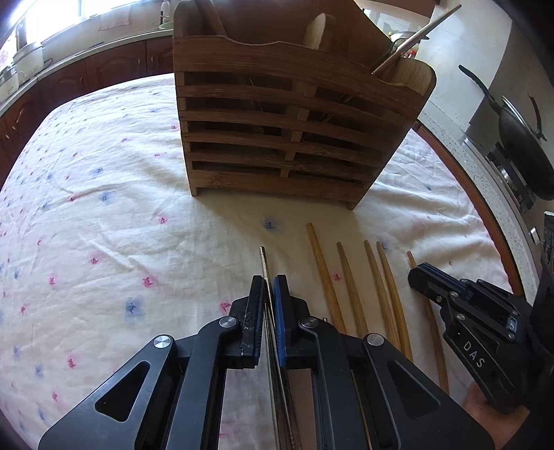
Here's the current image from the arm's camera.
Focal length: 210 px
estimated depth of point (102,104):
22.7cm
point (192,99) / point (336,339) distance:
13.1cm
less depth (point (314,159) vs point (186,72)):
Point (186,72)
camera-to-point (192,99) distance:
9.7cm
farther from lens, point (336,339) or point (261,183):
Point (261,183)
